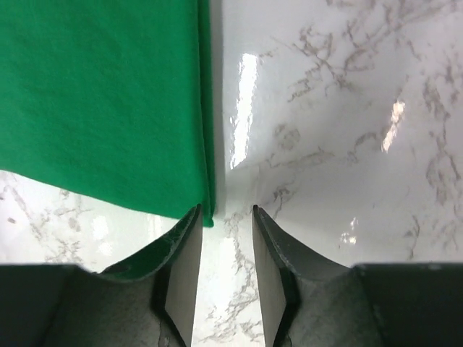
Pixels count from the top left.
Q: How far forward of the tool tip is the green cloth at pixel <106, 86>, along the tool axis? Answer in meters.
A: Roughly 0.052 m ahead of the tips.
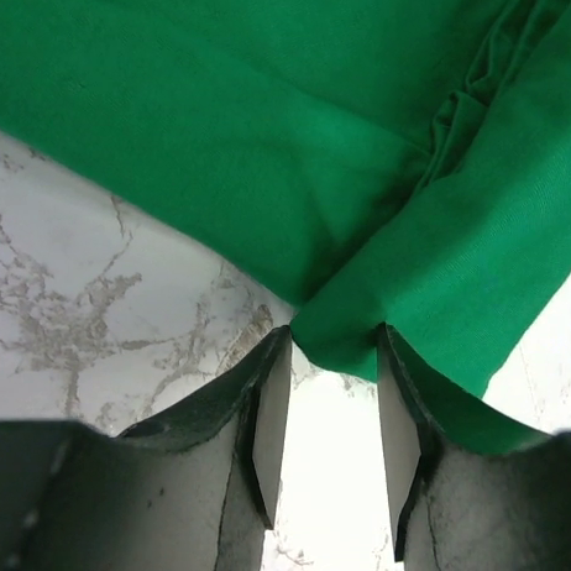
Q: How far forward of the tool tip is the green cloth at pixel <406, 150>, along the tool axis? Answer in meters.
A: Roughly 0.057 m ahead of the tips.
